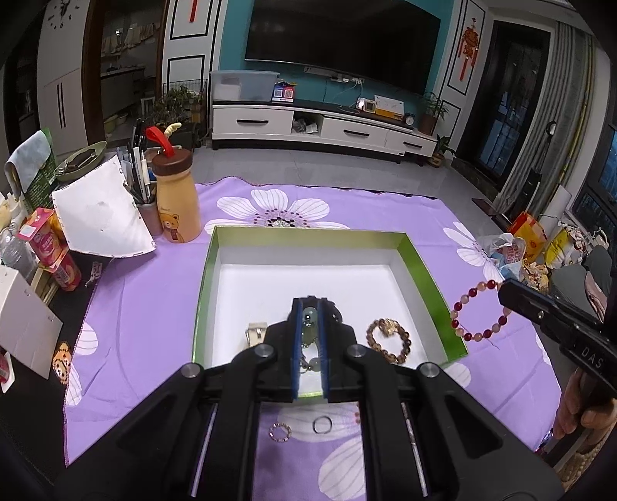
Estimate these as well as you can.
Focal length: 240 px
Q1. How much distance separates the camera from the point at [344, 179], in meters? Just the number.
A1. 1.608

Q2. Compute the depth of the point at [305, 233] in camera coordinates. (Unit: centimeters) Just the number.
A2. 31.3

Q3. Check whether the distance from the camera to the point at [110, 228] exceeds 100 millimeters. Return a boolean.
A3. true

